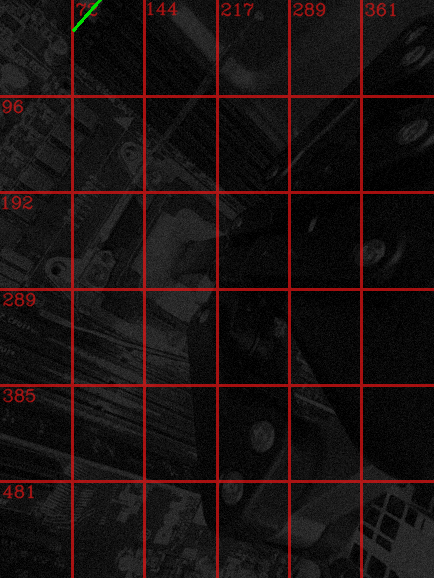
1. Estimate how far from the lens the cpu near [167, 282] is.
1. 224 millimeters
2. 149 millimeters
2.
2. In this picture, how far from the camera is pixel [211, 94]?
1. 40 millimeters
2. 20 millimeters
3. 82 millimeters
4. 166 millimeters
4.
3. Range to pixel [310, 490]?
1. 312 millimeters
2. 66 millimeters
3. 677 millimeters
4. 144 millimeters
2.
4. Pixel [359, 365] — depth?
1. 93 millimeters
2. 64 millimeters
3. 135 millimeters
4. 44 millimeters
2.
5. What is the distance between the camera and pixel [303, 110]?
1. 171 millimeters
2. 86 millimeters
1.
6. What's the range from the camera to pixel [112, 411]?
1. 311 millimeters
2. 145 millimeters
2.
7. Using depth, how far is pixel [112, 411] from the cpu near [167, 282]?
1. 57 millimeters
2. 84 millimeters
1.
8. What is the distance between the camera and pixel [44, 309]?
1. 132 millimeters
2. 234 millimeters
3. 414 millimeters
1.
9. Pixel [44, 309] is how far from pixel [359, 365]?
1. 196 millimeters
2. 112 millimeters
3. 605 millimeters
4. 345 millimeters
2.
